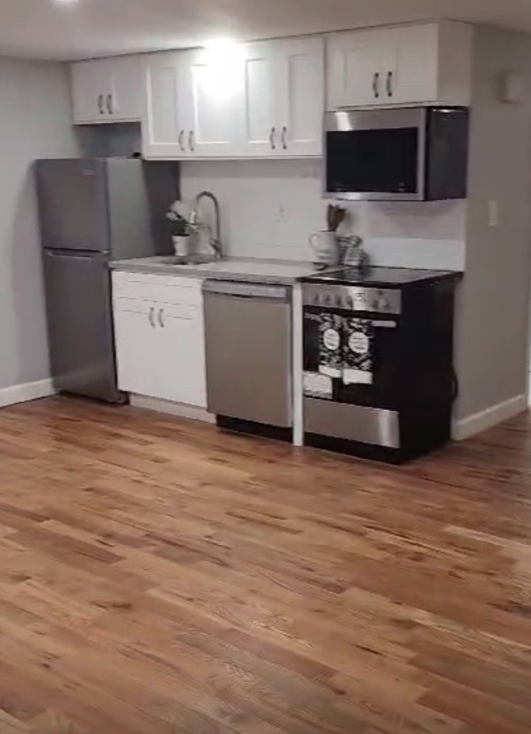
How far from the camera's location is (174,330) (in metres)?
5.49

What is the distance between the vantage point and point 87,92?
6014mm

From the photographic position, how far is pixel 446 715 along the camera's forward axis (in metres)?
2.54

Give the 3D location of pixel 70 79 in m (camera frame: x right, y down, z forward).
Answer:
(-1.27, -1.87, 6.11)

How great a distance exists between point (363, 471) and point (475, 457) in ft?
2.02

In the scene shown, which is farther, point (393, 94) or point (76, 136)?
point (76, 136)

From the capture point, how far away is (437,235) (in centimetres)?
490

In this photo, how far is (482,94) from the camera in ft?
15.6

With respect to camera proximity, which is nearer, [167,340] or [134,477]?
[134,477]

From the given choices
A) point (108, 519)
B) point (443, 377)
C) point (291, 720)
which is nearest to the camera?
point (291, 720)

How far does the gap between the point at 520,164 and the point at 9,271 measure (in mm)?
3187

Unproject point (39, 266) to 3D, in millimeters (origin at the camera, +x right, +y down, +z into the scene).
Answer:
(-1480, -653, 6105)

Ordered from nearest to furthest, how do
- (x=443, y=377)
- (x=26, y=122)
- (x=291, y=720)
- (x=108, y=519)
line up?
1. (x=291, y=720)
2. (x=108, y=519)
3. (x=443, y=377)
4. (x=26, y=122)

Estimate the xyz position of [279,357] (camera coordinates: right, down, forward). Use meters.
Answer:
(0.08, -0.05, 4.98)

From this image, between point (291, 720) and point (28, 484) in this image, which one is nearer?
point (291, 720)

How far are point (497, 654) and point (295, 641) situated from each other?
633mm

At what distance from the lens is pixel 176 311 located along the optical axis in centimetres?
544

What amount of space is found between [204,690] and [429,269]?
2.88 meters

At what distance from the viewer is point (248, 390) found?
5.17 metres

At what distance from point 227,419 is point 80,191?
1670 mm

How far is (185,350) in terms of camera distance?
5463mm

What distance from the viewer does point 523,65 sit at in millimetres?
5032

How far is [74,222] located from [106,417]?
1223 millimetres
